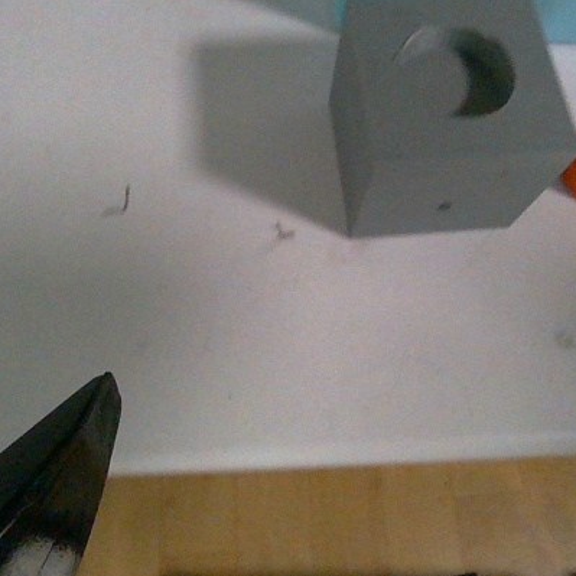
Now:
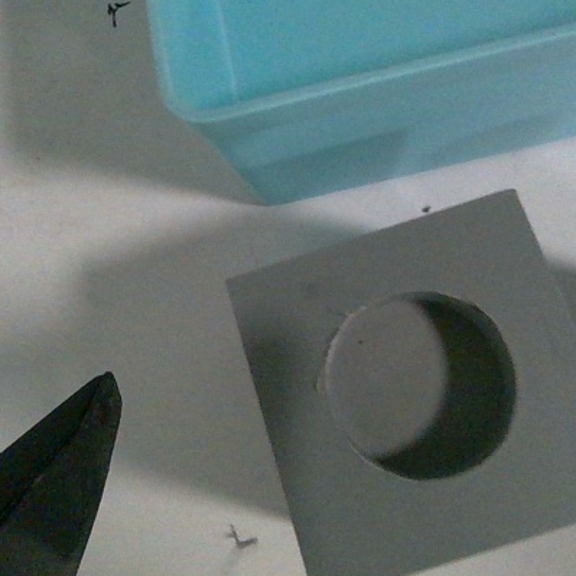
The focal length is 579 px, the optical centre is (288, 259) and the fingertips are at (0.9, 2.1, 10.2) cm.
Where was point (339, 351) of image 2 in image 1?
[408, 51]
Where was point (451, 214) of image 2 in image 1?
out of view
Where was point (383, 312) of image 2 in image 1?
[436, 52]
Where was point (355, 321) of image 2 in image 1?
[422, 37]
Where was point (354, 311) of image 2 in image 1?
[422, 27]
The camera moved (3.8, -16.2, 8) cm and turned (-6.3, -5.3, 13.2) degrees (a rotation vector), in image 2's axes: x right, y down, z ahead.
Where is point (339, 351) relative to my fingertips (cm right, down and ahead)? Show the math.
Match in image 1: (408, 51)
Lens distortion: small
Without the rotation = (408, 51) rotated by (6.3, 5.3, -13.2) degrees = (410, -59)
Disparity in y = -59 - 351 = -410 px
Pixels from centre = -59 - 259 = -318 px
Depth = (focal length × move down - pixels from centre × move ahead) / disparity = (579 × (-16.2) - (-318) × 8) / (-410) = (-9379.8 - (-2544)) / (-410) = -6835.8 / (-410) = 16.7 cm
Right of the camera = (x - centre x) × depth / focal length = (339 - 288) × 16.7 / 579 = 1.5 cm
Down from the camera = (y - centre y) × depth / focal length = (351 - 259) × 16.7 / 579 = 2.7 cm
Offset = (right, down, depth) - fingertips = (1.5, 2.7, 16.7) - (0.9, 2.1, 10.2) = (0.6, 0.6, 6.5) cm
Is that point where the fingertips would close? no
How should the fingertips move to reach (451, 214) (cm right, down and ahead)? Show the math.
Match in image 1: out of view, so can't triangulate
Estimated depth ≈ 16.7 cm
Right of the camera = (x - centre x) × depth / focal length = (451 - 288) × 16.7 / 579 = 4.7 cm
Down from the camera = (y - centre y) × depth / focal length = (214 - 259) × 16.7 / 579 = -1.3 cm
Offset = (right, down, depth) - fingertips = (4.7, -1.3, 16.7) - (0.9, 2.1, 10.2) = (3.8, -3.4, 6.5) cm
Is that point where the fingertips would close? no
